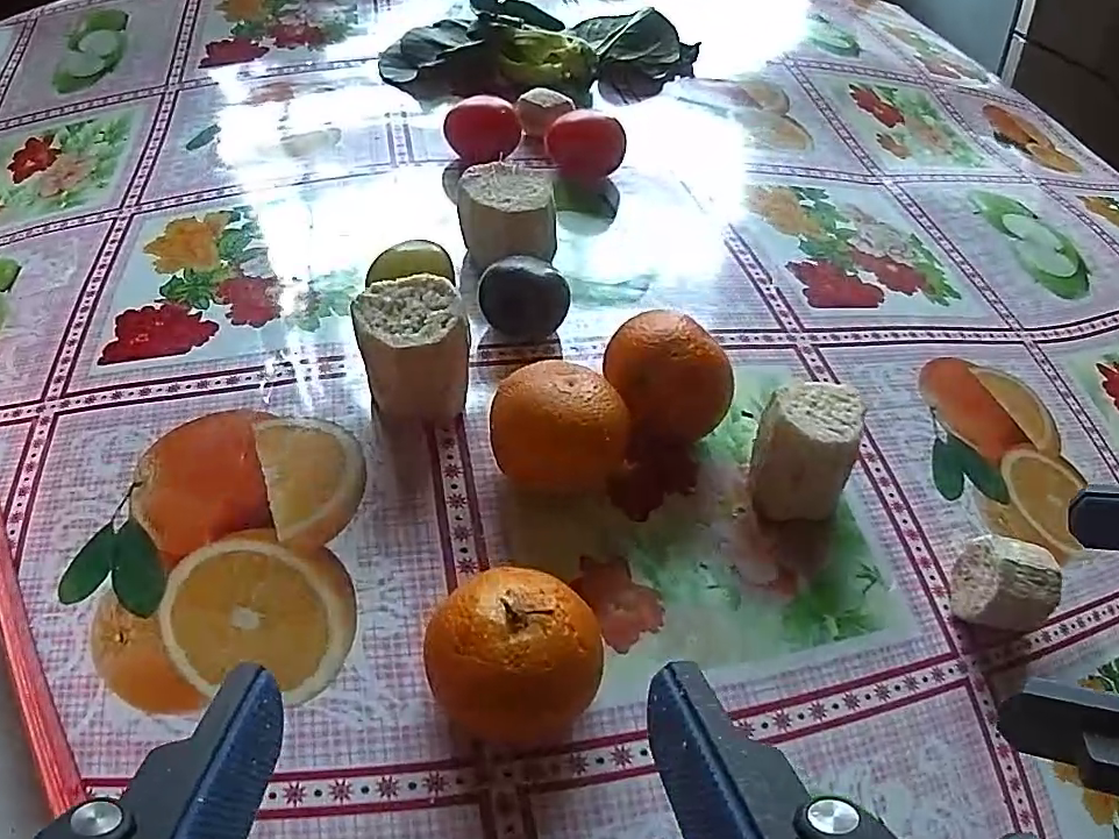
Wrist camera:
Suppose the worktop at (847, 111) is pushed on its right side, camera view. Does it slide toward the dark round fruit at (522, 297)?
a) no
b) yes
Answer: b)
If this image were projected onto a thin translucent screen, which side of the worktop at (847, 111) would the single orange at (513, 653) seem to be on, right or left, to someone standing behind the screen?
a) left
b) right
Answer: b)
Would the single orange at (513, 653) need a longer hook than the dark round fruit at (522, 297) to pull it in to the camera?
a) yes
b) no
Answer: b)
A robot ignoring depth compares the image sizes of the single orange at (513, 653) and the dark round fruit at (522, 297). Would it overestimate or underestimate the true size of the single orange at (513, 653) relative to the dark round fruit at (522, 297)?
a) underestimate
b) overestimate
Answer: b)
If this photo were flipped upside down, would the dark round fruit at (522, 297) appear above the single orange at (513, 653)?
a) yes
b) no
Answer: b)
